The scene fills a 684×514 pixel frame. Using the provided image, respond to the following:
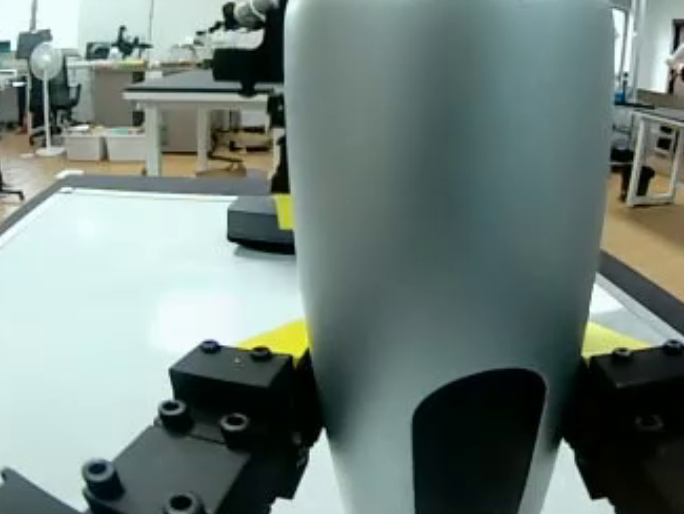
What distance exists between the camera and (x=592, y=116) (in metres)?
0.06

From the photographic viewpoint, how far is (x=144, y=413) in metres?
0.21

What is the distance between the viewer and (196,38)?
340.8 cm

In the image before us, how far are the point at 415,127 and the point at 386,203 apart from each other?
0.01 m

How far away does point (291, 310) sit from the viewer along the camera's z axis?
31.9 cm

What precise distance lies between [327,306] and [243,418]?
0.091 ft

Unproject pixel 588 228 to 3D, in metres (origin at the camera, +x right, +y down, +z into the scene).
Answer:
(0.041, -0.004, 0.067)

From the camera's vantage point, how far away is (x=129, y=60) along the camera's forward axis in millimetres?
3537

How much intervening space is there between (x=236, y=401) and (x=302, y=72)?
6.2cm

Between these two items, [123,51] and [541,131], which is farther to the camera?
[123,51]

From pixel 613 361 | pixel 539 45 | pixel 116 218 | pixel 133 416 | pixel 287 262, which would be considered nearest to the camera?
pixel 539 45

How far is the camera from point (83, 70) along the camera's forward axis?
3917 millimetres

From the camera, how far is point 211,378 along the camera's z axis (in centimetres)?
8.3

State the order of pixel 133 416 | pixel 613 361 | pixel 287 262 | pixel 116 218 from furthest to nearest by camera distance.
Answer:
pixel 116 218
pixel 287 262
pixel 133 416
pixel 613 361

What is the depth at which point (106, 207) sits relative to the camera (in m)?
0.47

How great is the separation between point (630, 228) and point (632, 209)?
0.48 m

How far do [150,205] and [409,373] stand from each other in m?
0.48

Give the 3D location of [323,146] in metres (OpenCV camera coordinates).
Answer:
(-0.003, -0.017, 0.068)

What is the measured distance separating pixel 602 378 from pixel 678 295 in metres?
2.17

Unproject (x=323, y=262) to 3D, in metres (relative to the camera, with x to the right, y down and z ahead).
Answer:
(-0.003, 0.001, 0.076)

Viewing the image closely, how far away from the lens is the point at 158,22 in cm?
434.5

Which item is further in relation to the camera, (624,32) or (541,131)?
(624,32)

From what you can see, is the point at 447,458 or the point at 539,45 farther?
the point at 447,458
